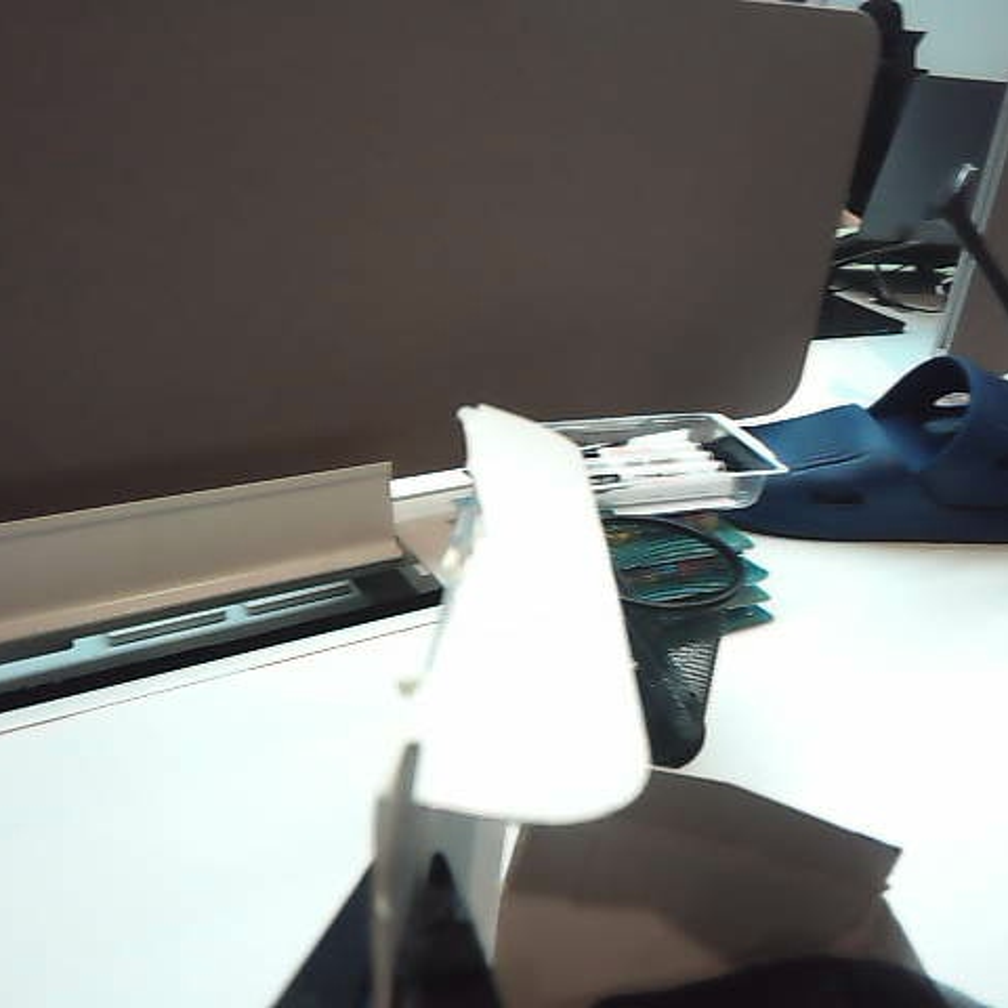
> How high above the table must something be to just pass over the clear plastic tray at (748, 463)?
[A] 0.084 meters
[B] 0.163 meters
[A]
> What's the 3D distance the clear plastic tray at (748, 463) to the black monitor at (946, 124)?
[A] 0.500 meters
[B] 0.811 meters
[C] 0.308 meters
[B]
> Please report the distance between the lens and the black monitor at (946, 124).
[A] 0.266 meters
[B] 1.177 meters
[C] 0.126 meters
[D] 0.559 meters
[B]
